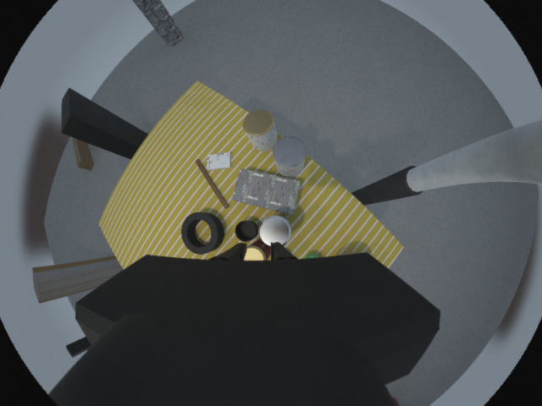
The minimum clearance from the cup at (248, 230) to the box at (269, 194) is 1.6in.
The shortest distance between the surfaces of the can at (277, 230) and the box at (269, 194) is 0.4in.
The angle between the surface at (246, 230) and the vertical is 90°.
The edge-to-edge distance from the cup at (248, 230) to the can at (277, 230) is 0.8in.
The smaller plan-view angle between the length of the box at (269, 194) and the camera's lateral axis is 14°.
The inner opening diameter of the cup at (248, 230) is 2.0in.
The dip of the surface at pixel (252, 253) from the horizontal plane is 1°.
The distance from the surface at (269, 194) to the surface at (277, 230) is 4.5in.
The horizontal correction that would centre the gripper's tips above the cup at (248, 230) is 3.5in.
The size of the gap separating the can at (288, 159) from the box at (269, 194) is 0.4in.
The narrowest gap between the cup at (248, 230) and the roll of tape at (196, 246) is 1.8in.
